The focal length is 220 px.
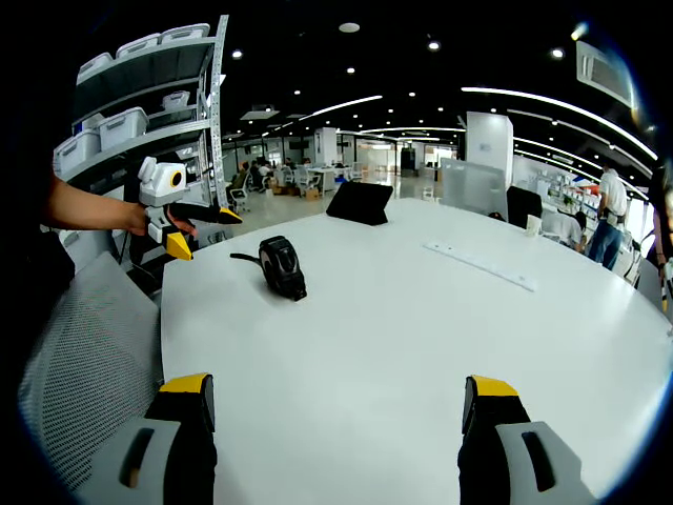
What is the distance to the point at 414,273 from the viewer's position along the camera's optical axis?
1.250 ft

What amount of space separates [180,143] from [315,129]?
14.971 feet

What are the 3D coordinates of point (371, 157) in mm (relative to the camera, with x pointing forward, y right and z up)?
(4750, 760, 2627)

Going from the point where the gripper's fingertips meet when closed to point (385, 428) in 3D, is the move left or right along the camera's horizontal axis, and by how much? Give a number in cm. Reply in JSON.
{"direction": "right", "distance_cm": 3.6}

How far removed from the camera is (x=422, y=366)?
0.21m

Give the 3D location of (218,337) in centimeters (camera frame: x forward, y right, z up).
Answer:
(25.6, -16.1, -9.1)

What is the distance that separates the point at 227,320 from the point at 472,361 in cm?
32.4

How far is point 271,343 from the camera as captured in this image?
0.25 meters

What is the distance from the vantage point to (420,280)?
359 mm

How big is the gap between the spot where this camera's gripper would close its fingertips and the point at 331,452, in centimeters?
8.9

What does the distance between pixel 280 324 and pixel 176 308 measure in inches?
8.12

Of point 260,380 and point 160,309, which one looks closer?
point 260,380

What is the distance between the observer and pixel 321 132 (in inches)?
181.98

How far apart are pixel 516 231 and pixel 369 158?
190.90 inches

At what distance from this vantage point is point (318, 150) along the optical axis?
15.918 feet

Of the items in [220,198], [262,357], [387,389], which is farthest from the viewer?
[220,198]

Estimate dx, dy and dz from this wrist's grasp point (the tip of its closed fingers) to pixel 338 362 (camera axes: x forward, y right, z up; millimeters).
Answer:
(98, -5, -38)

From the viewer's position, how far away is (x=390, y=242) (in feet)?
1.66

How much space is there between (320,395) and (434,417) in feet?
0.36

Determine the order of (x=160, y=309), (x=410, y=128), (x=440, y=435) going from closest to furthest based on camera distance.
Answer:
1. (x=440, y=435)
2. (x=160, y=309)
3. (x=410, y=128)

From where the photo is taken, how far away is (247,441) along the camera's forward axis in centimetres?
13.9

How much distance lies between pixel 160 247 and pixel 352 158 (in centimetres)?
486.9

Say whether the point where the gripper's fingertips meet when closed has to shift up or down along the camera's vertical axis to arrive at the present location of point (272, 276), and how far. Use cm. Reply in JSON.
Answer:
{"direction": "up", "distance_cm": 5.0}

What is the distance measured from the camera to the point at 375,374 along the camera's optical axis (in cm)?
20.8

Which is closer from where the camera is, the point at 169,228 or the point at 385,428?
the point at 385,428

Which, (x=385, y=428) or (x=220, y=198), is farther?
(x=220, y=198)

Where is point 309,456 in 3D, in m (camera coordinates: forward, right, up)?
(0.133, -0.024, -0.152)
